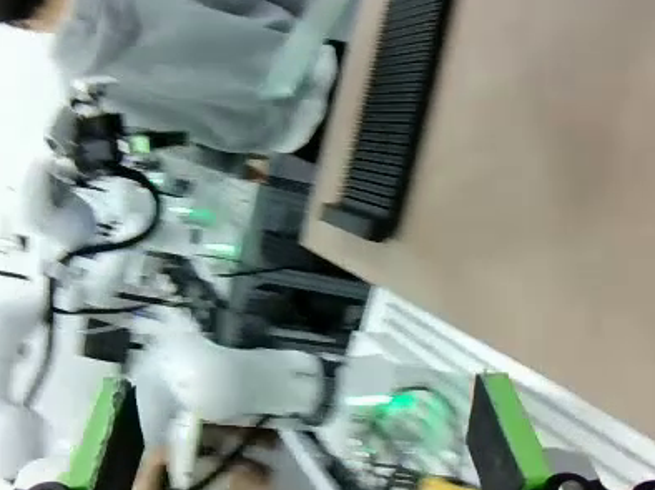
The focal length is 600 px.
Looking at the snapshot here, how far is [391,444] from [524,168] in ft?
1.80

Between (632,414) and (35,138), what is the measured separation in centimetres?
463.8

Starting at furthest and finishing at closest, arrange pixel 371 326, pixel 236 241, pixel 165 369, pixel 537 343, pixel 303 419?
pixel 236 241 > pixel 371 326 > pixel 303 419 > pixel 165 369 > pixel 537 343

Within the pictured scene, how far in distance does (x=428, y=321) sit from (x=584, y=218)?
48.6cm

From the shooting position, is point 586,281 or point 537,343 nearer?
point 586,281

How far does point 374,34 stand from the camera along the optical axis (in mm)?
1003

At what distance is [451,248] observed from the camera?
0.74 m

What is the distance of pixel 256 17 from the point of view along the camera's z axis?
136.0 centimetres

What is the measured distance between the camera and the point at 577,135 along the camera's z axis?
575 mm

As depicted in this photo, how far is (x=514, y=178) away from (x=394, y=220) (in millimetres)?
229

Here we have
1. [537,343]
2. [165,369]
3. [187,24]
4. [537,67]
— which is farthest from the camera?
[187,24]

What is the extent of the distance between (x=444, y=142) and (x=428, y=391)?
16.43 inches

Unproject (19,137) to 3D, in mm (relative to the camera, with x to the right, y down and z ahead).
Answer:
(-2404, -833, 4196)

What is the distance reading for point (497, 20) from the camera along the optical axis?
0.72m

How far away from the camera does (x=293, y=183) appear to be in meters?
2.03

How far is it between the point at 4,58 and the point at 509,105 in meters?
4.47

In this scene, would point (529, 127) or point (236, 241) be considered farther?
point (236, 241)

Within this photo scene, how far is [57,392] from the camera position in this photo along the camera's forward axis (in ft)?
14.25

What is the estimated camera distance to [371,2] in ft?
3.41

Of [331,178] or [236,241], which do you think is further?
[236,241]

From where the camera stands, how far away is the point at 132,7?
4.106 feet

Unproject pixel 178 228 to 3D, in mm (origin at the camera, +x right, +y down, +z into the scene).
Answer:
(-511, -56, 2015)

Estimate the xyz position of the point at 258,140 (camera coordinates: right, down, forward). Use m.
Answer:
(-0.180, -0.275, 1.548)
